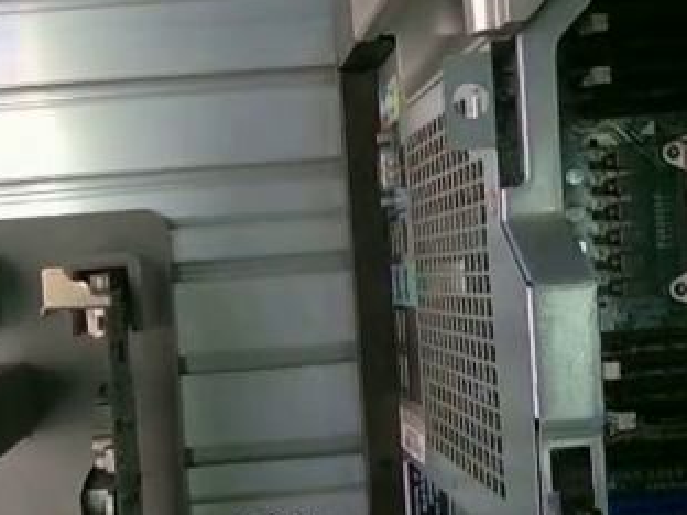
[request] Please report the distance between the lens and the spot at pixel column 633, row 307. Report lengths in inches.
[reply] around 14.7 in
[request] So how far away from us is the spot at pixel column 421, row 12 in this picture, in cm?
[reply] around 29.4 cm
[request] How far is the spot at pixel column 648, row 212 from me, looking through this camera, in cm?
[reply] around 37.3 cm
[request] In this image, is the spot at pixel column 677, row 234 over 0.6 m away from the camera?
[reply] no
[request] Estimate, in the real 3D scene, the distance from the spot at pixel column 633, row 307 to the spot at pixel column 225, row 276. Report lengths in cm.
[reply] around 16.8 cm
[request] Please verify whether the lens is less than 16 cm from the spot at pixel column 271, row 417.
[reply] no
